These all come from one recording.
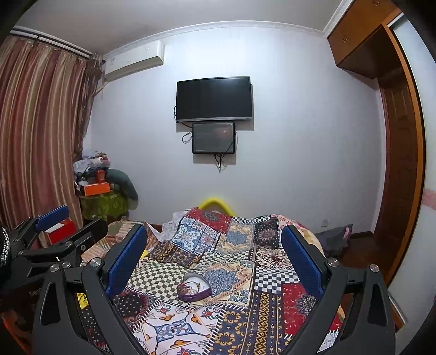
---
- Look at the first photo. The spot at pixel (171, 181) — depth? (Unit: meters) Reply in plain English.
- Estimated at 1.72 m.
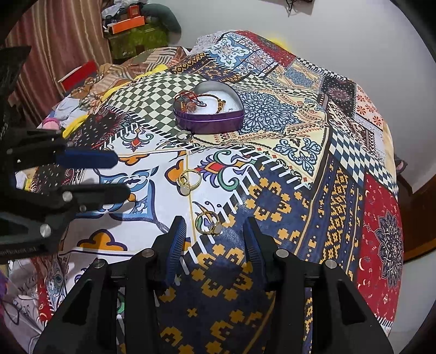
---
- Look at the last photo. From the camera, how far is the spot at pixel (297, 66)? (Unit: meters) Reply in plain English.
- Close to 0.49 m.
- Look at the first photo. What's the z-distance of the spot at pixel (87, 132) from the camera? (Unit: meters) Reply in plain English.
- Maybe 1.77 m.
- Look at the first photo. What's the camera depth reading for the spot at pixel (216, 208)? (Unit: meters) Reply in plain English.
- Looks like 1.65 m.
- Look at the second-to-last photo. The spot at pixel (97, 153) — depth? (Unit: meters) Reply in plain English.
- About 1.73 m from the camera.
